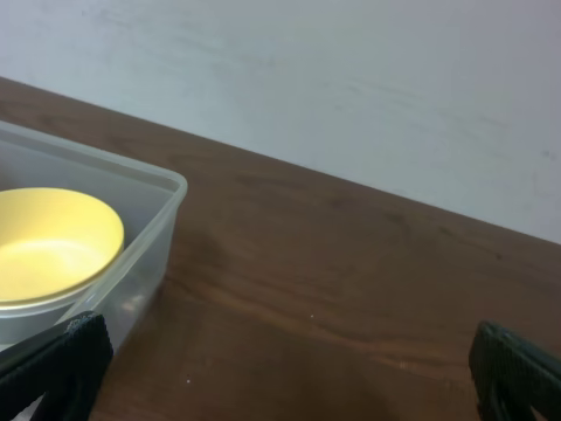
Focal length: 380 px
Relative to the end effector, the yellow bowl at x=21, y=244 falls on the left.
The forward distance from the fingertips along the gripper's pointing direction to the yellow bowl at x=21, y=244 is 17 centimeters.
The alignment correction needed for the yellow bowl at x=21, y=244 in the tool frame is 20 centimeters left and 7 centimeters down.
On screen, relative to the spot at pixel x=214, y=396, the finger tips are higher.
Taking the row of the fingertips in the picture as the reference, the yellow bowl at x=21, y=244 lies above it.
